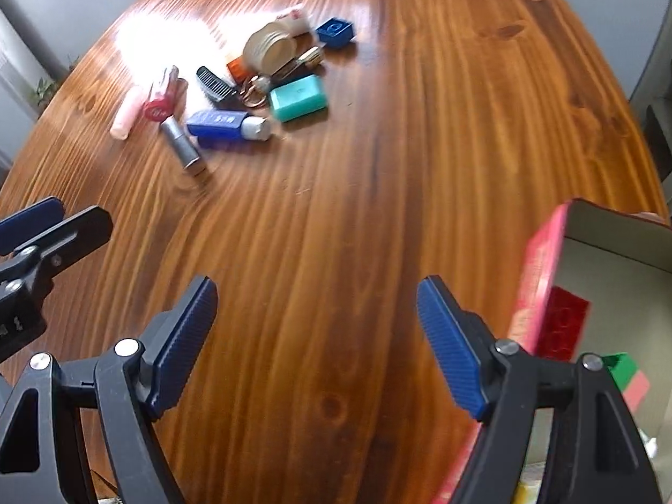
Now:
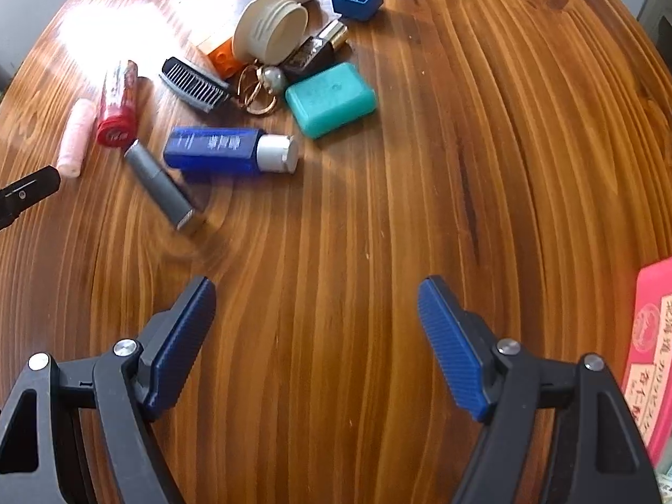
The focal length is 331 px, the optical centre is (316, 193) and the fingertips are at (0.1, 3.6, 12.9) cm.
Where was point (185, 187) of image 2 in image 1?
[197, 147]
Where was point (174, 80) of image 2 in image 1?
[203, 80]
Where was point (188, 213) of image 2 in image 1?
[194, 159]
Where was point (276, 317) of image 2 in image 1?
[233, 227]
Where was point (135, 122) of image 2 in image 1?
[172, 105]
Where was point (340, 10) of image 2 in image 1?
[323, 40]
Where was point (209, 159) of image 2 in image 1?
[214, 128]
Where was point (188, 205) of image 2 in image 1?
[196, 156]
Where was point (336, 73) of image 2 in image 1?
[303, 81]
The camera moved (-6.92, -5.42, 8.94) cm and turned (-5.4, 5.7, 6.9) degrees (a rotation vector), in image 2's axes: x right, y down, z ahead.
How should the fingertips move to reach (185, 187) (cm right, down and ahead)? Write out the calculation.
In image 1: (197, 147)
Lens distortion: small
Corrected for the turn = (197, 147) rotated by (5.4, -5.7, -6.9) degrees = (149, 130)
Shift in y = 130 − 187 = -57 px
Pixels from centre = 130 − 193 = -63 px
Depth = (focal length × move down − pixels from centre × move ahead) ÷ shift = (331 × (-5.42) − (-63) × 8.94) ÷ (-57) = (-1794.02 − (-563.22)) ÷ (-57) = -1230.8 ÷ (-57) = 21.6 cm
Right of the camera ≈ -9.1 cm
Down from the camera ≈ -0.4 cm
Offset = (right, down, depth) − fingertips = (-9.1, -0.4, 21.6) − (0.1, 3.6, 12.9) = (-9.2, -4.0, 8.7) cm
Is that point where the fingertips would close? no
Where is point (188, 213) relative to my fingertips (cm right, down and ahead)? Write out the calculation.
In image 1: (194, 159)
Lens distortion: small
Corrected for the turn = (194, 159) rotated by (5.4, -5.7, -6.9) degrees = (148, 143)
Shift in y = 143 − 213 = -70 px
Pixels from centre = 143 − 193 = -50 px
Depth = (focal length × move down − pixels from centre × move ahead) ÷ shift = (331 × (-5.42) − (-50) × 8.94) ÷ (-70) = (-1794.02 − (-447)) ÷ (-70) = -1347.02 ÷ (-70) = 19.2 cm
Right of the camera ≈ -7.8 cm
Down from the camera ≈ 1.2 cm
Offset = (right, down, depth) − fingertips = (-7.8, 1.2, 19.2) − (0.1, 3.6, 12.9) = (-7.9, -2.4, 6.3) cm
Is that point where the fingertips would close? no
